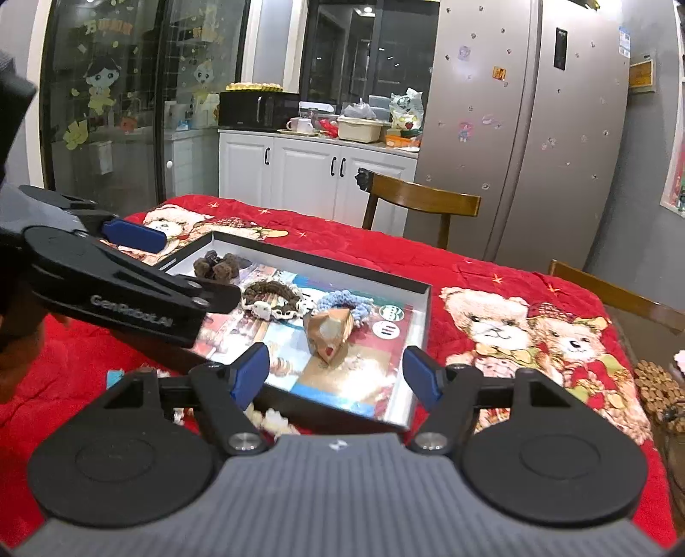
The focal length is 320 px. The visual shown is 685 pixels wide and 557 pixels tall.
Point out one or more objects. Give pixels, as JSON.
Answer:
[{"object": "tray", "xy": [422, 309]}]

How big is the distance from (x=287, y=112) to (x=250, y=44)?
739 millimetres

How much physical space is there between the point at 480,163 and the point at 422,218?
37.0cm

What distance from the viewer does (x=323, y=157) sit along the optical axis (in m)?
1.78

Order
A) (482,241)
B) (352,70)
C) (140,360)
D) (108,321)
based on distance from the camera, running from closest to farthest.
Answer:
(108,321) < (140,360) < (482,241) < (352,70)

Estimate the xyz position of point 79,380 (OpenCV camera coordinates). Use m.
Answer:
(-0.253, 0.105, 0.220)

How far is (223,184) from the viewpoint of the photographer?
6.883 feet

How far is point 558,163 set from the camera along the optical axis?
41.74 inches

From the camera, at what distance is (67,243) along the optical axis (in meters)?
0.10

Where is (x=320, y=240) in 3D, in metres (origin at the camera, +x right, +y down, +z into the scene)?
(-0.032, -0.055, 0.555)

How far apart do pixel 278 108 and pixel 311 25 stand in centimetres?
82.6

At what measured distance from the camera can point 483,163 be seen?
119.3 centimetres

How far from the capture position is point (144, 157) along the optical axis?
1.57 meters

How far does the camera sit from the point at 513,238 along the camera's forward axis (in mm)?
1272

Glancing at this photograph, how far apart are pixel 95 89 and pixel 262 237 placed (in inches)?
58.32

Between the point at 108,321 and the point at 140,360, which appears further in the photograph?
the point at 140,360

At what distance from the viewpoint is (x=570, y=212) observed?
1.12m

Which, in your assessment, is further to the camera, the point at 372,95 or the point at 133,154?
the point at 372,95
